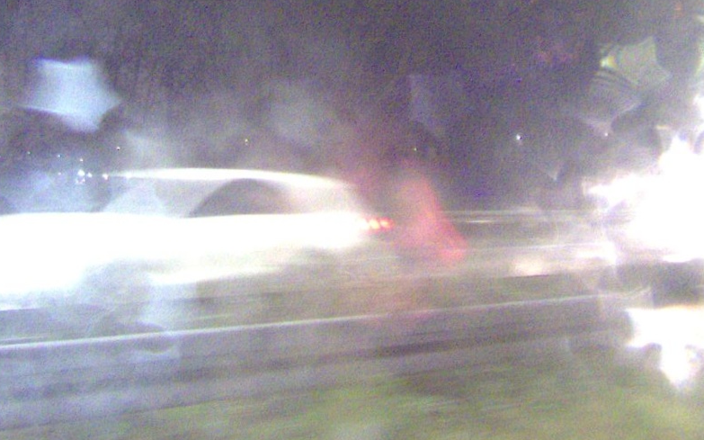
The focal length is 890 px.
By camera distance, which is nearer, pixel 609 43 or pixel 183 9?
pixel 609 43

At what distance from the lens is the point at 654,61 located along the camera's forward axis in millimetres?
35628

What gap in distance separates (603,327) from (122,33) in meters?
36.0

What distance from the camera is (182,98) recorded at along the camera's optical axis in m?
42.7

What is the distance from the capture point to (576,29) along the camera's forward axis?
3461cm

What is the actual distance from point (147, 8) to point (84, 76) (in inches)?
591

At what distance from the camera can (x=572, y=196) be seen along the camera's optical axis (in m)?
27.3

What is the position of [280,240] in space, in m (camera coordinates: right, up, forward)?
(-0.69, -0.19, 8.57)

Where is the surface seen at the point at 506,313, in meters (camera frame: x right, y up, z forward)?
(0.78, -0.46, 4.78)

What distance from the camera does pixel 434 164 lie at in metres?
41.2

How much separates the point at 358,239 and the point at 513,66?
1121 inches

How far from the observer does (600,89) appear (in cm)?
3387

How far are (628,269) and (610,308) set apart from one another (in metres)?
0.46

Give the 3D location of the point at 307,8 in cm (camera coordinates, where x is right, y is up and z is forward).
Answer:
(-122, 545, 2355)

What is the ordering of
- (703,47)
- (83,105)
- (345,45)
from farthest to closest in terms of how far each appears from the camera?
(703,47)
(345,45)
(83,105)

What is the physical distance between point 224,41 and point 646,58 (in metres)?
19.7

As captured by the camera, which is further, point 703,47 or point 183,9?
point 183,9

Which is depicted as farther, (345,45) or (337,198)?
(345,45)

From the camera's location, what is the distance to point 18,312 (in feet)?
27.2

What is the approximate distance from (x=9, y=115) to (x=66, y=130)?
6.30 feet

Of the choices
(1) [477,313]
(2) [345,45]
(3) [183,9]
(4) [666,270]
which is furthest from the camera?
(3) [183,9]

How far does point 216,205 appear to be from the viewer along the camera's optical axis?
26.8 ft

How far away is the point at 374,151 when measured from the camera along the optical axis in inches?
894
